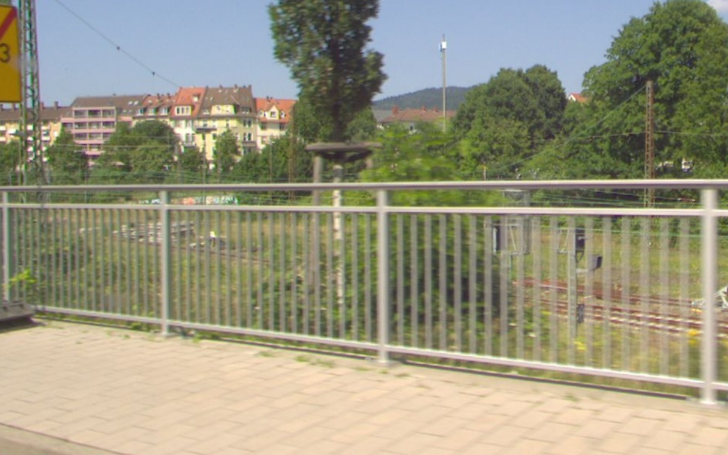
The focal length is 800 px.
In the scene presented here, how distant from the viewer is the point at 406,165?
23.9 ft

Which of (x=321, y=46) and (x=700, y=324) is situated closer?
(x=321, y=46)

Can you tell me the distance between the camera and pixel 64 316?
30.9 feet

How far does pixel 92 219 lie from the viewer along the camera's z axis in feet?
26.6

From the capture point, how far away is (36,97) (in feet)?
27.2

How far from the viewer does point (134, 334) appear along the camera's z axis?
25.4 feet

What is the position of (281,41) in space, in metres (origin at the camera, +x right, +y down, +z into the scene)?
(-0.79, -1.81, 8.22)

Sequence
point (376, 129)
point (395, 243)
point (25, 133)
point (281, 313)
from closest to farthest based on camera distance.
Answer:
point (395, 243) < point (376, 129) < point (281, 313) < point (25, 133)

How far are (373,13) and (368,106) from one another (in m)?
0.91

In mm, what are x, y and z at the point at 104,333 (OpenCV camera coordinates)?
(-2232, 894, 7700)

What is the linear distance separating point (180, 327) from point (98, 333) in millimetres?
899

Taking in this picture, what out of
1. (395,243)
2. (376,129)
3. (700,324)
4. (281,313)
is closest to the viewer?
(395,243)

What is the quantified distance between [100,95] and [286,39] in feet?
6.35

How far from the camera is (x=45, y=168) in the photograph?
35820 millimetres

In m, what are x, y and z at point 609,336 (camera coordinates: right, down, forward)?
(12.02, 5.16, 37.78)

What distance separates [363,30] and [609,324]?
35487 mm

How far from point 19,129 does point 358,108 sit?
29.6m

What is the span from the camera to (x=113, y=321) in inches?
373

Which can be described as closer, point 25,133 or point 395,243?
point 395,243

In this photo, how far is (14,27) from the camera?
8276mm

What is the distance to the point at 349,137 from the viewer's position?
835cm

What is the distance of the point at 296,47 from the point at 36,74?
8.15 ft
